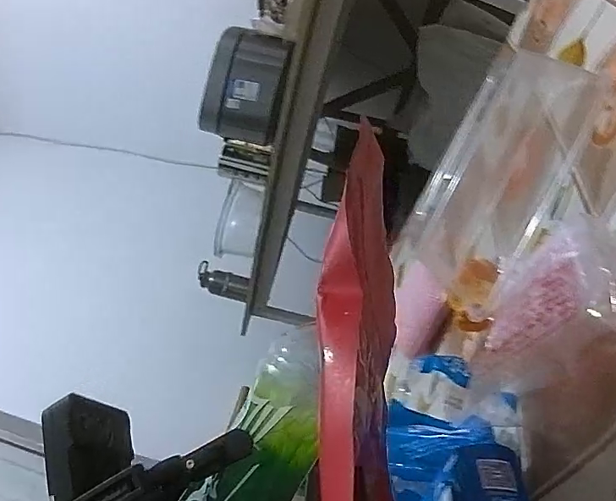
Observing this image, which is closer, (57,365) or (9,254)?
(57,365)

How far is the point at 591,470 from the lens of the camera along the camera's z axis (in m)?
0.156

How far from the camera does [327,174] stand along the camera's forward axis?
212.0 cm

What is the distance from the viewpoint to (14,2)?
2274mm

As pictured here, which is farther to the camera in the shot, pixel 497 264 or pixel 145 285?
pixel 145 285

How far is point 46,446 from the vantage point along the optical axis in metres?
0.323

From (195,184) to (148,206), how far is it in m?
0.302

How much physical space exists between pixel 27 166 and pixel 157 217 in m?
0.966

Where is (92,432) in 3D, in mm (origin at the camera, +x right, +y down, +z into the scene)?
(-163, 129, 349)

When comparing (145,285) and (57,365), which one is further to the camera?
(145,285)

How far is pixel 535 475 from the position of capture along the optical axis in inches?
7.71

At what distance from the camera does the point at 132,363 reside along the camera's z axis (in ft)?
6.557

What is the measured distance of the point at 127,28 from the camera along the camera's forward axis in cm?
236.4

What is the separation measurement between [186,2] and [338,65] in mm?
839

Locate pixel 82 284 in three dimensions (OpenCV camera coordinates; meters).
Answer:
(-1.027, 0.120, 2.228)

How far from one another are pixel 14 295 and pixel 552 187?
2.384 m

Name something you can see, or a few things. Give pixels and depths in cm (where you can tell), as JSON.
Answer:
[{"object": "red snack pouch", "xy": [357, 328]}, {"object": "crumpled clear bag", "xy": [573, 294]}, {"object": "blue packet", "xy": [463, 472], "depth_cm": 19.3}]

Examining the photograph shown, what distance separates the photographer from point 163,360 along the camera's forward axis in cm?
203.1
